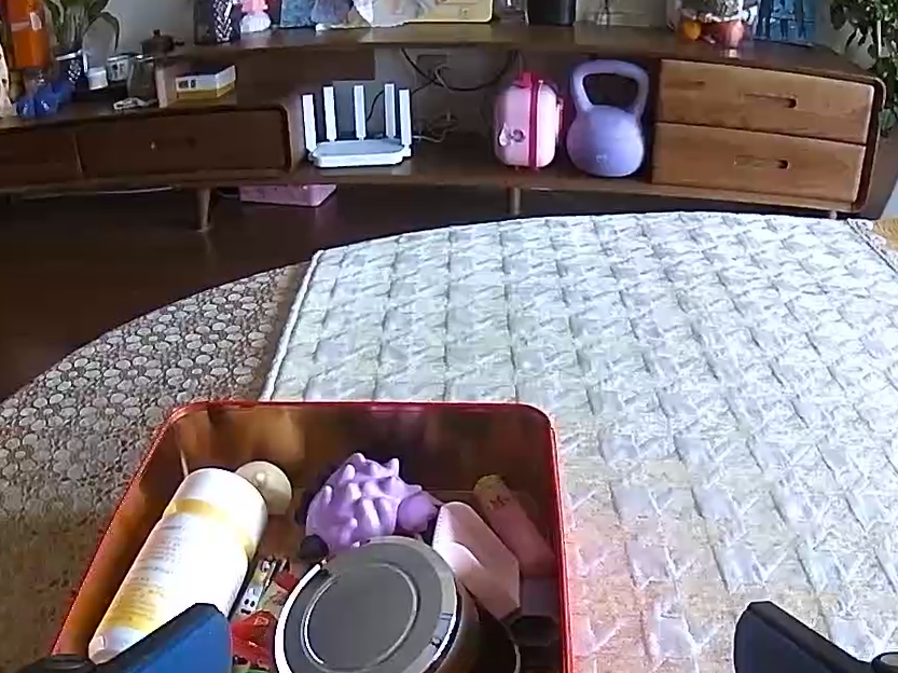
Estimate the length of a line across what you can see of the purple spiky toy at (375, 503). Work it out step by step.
Physical span ≈ 4.4 cm
Edges: (327, 549), (402, 479)
Apparent span = √((402 - 327)² + (549 - 479)²) = 103 px
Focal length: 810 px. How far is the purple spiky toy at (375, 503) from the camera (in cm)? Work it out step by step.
Distance = focal length · physical span / apparent span = 810 · 4.4 / 103 = 34.6 cm
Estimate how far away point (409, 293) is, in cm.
59.5
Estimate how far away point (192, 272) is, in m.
1.751
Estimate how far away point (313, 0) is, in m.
1.825
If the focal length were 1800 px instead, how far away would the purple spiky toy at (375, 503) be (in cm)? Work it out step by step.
Distance = focal length · physical span / apparent span = 1800 · 4.4 / 103 = 76.9 cm
